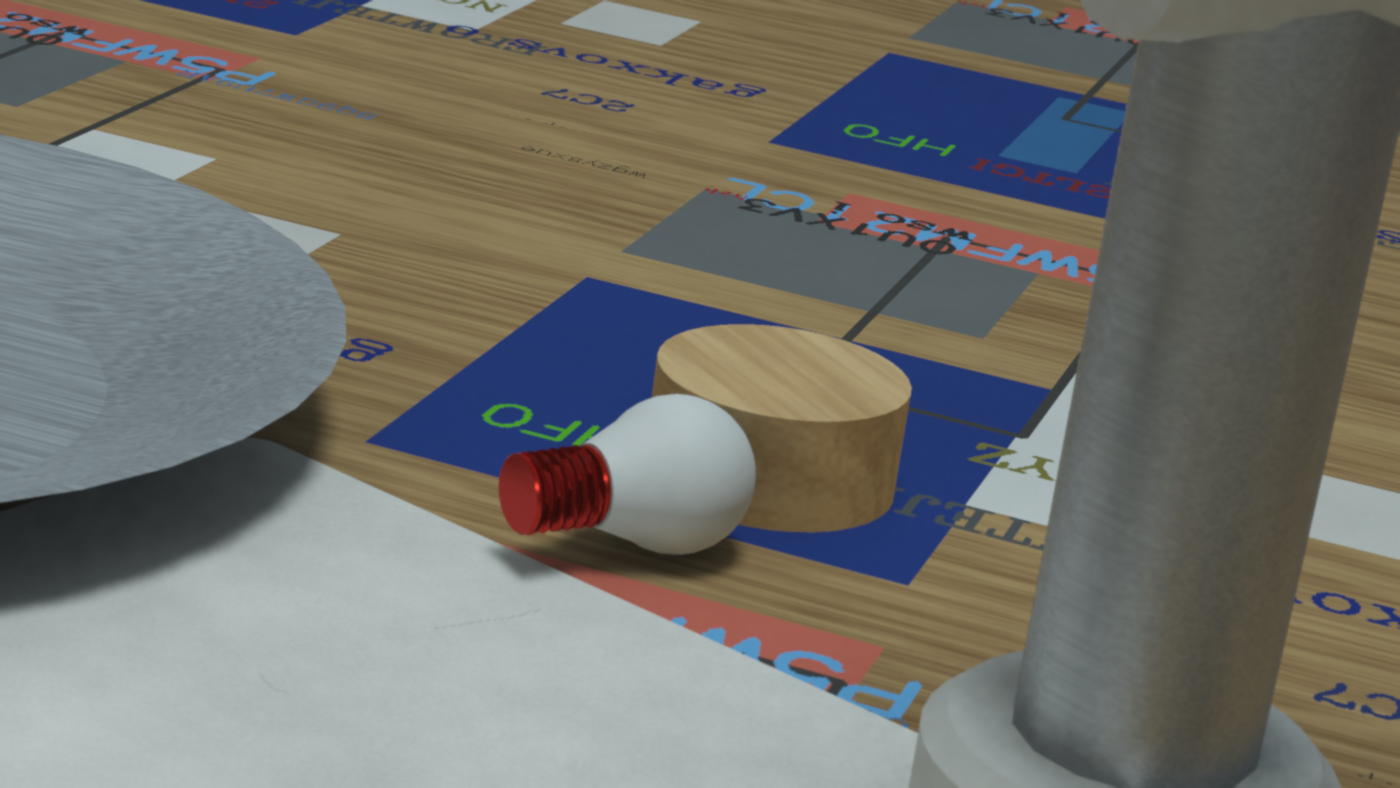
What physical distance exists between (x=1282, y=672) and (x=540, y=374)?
7.58 inches

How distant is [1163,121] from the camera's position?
44.0 cm

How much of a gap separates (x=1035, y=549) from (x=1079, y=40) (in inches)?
18.07

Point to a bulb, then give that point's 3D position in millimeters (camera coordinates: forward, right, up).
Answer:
(640, 478), at (596, -12, -17)

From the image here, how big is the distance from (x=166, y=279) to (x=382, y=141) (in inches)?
6.85

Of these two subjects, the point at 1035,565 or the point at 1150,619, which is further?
the point at 1035,565

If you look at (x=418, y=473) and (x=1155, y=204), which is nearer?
(x=1155, y=204)

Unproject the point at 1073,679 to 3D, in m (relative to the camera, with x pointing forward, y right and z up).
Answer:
(0.471, 0.058, -0.045)

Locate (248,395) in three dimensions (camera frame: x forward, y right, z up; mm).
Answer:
(617, -93, 0)

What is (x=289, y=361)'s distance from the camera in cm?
63.1

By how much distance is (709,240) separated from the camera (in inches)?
31.81

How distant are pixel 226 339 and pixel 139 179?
80mm

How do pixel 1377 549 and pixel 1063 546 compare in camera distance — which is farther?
pixel 1377 549

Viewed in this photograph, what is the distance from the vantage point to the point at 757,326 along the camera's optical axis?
675 millimetres

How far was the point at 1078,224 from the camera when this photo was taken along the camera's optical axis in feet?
2.837

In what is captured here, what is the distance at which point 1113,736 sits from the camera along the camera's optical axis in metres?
0.469

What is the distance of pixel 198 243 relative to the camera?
0.696 meters

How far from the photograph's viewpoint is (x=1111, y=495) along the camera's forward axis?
459 millimetres
